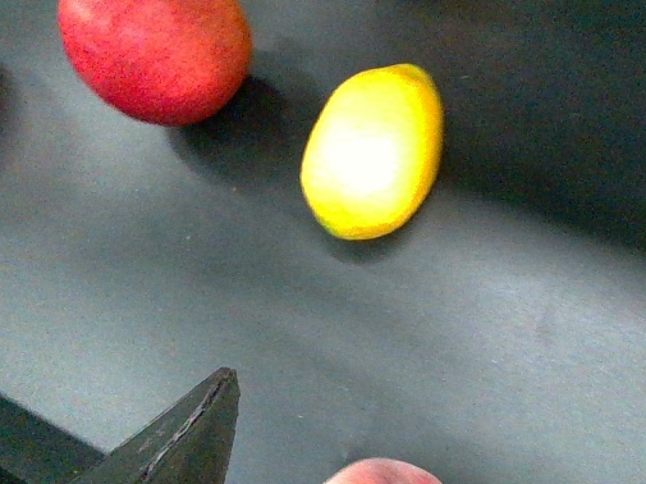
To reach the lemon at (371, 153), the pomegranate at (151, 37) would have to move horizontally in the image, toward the right.
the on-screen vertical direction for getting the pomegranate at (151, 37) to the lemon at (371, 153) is down
